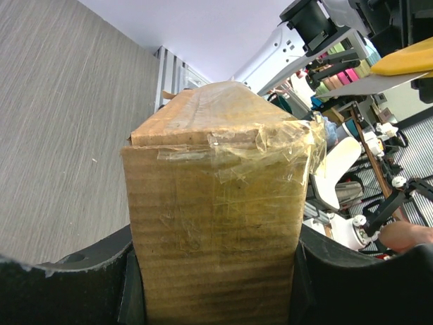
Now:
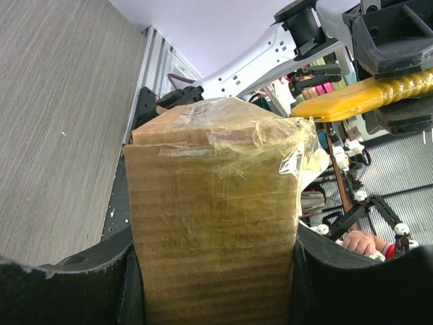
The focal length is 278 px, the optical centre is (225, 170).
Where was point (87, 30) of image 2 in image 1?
[104, 62]
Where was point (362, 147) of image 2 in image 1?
[396, 129]
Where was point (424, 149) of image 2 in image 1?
out of view
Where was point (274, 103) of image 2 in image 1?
[294, 99]
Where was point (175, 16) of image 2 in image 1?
[182, 33]
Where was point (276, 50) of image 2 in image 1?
[284, 50]
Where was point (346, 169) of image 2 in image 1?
[381, 154]
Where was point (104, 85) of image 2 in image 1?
[125, 110]
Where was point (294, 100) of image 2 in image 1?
[314, 93]
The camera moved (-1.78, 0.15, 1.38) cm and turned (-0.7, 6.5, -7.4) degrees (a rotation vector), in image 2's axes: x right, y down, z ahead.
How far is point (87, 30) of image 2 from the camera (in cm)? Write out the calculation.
In image 1: (104, 62)
Lens distortion: small
Without the rotation = (104, 62) rotated by (0.7, -6.5, 7.4) degrees = (80, 34)
Shift in x = 80 - 87 = -7 px, too small to triangulate
Estimated depth ≈ 50.4 cm
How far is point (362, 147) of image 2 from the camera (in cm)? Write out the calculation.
In image 1: (396, 129)
Lens distortion: small
Without the rotation = (396, 129) rotated by (0.7, -6.5, 7.4) degrees = (359, 147)
Shift in x = 359 - 362 = -3 px, too small to triangulate
Estimated depth ≈ 328.1 cm
